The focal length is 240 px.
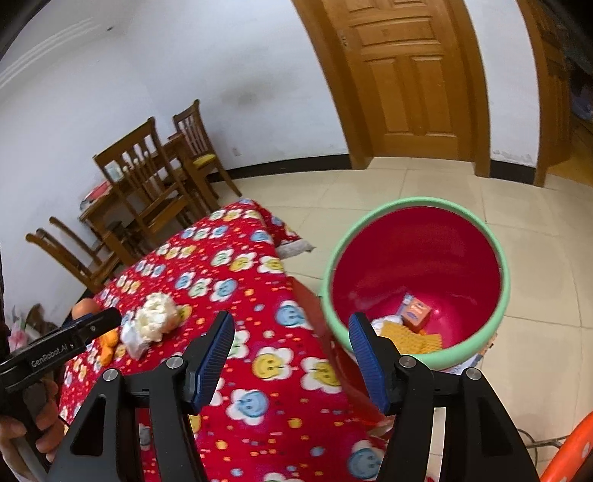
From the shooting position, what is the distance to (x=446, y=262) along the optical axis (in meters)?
0.344

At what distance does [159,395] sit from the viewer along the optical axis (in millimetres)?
52

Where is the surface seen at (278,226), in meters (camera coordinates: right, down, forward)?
(-0.043, -0.035, 0.568)

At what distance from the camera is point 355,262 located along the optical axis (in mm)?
353

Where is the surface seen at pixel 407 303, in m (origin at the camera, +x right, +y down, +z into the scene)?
(0.230, 0.126, 0.439)

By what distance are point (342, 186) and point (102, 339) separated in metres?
1.508

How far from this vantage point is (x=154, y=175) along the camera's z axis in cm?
113.9

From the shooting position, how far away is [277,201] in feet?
5.536

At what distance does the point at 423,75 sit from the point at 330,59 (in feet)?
1.955

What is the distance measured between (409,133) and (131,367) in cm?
182.5

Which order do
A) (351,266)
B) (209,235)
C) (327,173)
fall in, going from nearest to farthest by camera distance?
(351,266)
(209,235)
(327,173)

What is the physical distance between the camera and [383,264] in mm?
389

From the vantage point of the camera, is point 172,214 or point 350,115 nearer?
point 172,214

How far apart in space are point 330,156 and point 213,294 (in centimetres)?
160.1

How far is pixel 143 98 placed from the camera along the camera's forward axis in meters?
1.958

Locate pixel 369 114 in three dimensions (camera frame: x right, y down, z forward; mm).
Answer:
(520, -916, 1472)

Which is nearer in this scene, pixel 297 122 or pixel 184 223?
pixel 297 122

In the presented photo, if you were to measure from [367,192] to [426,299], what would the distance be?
1066 mm

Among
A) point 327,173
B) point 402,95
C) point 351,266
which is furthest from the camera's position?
point 327,173

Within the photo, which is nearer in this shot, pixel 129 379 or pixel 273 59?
pixel 129 379

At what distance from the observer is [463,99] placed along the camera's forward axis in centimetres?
101.7

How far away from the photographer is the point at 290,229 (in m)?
0.598

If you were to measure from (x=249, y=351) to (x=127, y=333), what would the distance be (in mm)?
203
